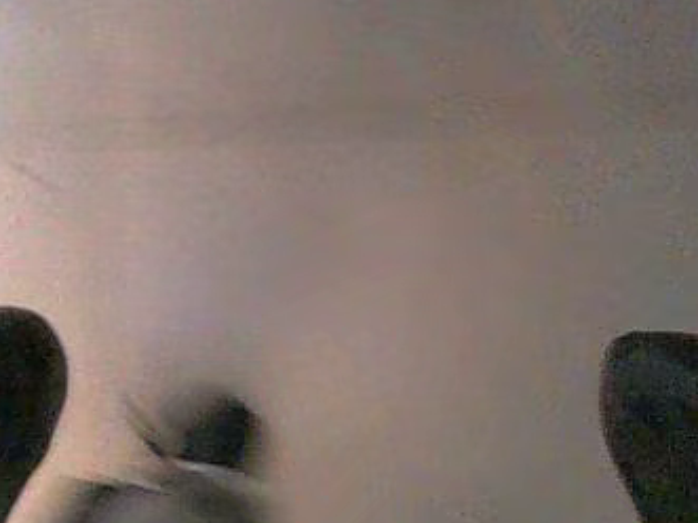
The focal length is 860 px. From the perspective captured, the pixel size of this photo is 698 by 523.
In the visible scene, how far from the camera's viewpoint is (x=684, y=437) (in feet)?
0.282

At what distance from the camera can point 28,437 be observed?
0.088m

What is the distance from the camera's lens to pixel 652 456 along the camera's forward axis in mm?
92

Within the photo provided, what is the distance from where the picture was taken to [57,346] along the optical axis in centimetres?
10.1

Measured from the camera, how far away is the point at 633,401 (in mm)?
97

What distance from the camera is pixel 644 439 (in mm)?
94
